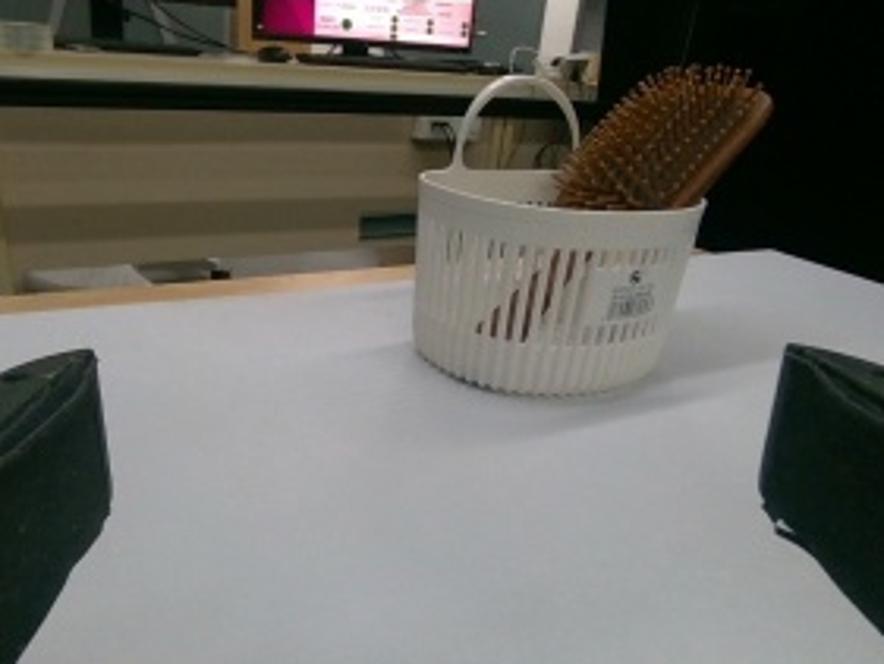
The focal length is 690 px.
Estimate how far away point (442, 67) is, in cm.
179.9
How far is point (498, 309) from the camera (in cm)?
34.7
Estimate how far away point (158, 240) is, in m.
1.474
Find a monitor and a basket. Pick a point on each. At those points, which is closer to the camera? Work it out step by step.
Monitor: at (353, 1), depth ≈ 174.5 cm
Basket: at (548, 281), depth ≈ 33.4 cm
Depths: 33.4 < 174.5
Answer: basket
